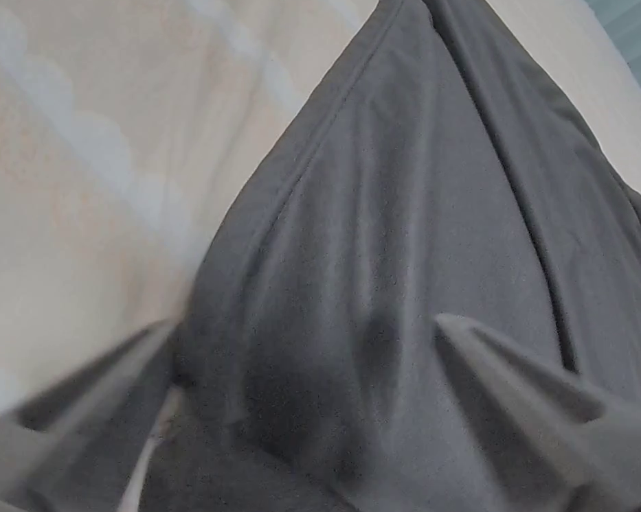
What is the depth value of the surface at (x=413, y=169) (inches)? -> It's about 6.2in away.
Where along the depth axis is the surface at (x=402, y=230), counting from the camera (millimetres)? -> Estimated at 147mm.
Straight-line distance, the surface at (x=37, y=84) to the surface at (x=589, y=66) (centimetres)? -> Approximately 71.8cm.
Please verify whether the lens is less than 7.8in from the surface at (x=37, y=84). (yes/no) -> yes
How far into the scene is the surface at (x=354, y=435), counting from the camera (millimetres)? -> Roughly 121mm from the viewpoint.
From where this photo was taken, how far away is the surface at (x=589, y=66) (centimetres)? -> Somewhere near 46.0cm.
